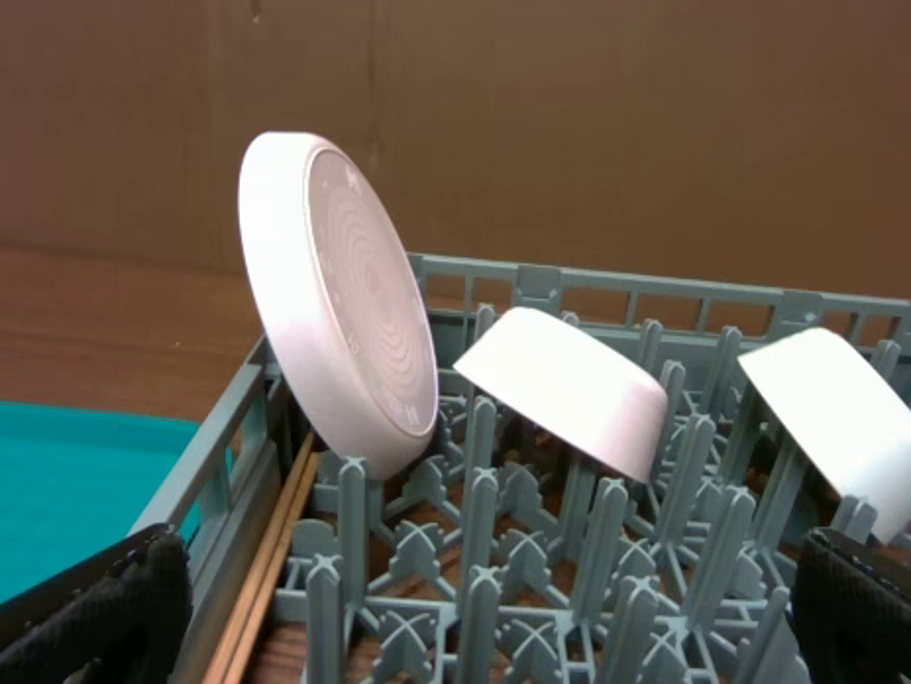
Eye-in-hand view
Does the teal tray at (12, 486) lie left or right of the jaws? left
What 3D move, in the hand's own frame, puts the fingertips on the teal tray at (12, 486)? 0.258 m left; 0.148 m down; 0.201 m forward
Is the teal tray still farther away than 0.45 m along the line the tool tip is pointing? no
